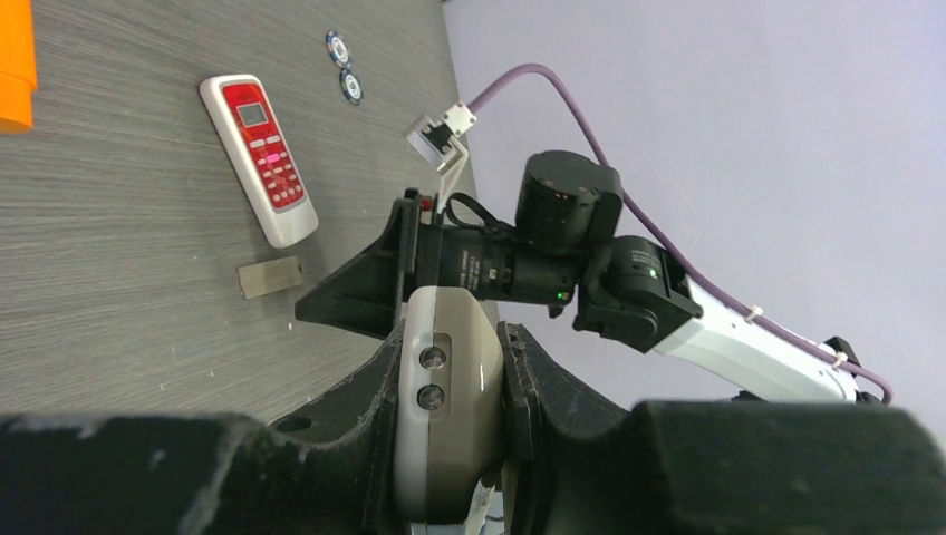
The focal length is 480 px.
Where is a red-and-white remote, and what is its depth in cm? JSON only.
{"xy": [231, 94], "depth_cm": 35.2}
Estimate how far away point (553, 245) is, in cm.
33.9
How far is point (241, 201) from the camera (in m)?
0.365
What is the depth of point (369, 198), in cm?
53.4
